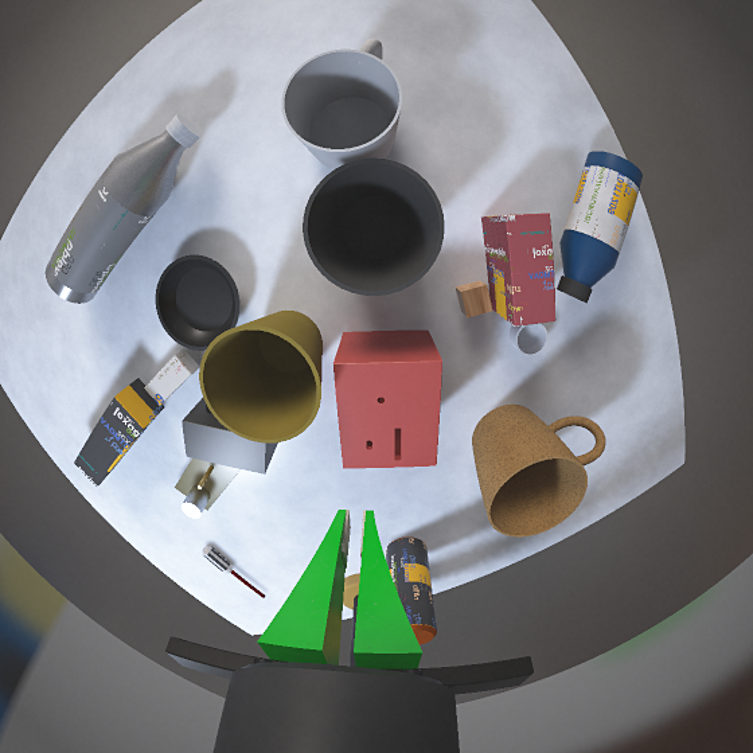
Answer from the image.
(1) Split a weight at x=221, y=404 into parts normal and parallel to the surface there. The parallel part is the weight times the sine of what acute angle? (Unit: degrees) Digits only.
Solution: 82
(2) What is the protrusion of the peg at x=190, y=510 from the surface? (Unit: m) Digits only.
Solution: 0.032
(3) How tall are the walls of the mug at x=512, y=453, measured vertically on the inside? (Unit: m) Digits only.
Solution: 0.096
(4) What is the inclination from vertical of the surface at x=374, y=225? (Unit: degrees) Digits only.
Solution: 90
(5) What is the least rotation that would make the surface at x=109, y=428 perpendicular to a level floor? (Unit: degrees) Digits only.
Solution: 90
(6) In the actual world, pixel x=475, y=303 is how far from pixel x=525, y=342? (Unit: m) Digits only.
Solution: 0.073
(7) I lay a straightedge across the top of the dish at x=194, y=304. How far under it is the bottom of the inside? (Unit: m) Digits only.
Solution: 0.017
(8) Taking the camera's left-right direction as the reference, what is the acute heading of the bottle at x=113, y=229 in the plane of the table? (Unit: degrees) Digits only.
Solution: 36
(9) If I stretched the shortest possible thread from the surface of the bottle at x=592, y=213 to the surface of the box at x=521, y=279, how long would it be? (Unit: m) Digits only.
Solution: 0.021
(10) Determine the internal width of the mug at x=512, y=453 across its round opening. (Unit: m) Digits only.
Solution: 0.088
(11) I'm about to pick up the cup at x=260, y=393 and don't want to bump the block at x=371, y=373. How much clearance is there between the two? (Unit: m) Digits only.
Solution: 0.009
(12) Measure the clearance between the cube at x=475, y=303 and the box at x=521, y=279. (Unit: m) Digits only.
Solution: 0.004
